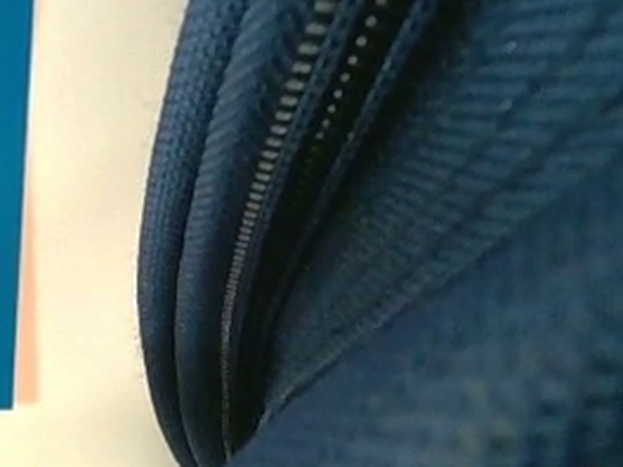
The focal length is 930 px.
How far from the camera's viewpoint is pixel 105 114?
53.3cm

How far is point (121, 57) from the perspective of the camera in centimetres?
52.7

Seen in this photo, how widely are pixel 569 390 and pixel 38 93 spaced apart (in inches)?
19.59

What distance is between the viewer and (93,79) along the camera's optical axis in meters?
0.53

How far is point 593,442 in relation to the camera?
0.184ft

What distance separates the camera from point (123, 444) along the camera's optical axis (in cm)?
60.4

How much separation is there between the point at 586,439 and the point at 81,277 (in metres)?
0.53

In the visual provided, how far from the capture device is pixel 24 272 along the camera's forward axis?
1.779 ft

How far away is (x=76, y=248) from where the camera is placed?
0.55 meters

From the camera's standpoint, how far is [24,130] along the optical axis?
1.705ft

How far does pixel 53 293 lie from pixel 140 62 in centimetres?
14.7

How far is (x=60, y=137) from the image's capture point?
0.53 m

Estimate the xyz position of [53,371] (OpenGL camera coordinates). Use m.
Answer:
(-0.163, -0.087, -0.569)

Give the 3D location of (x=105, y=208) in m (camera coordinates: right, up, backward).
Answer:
(-0.123, 0.015, -0.549)

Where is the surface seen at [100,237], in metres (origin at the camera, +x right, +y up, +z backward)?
(-0.128, -0.002, -0.554)
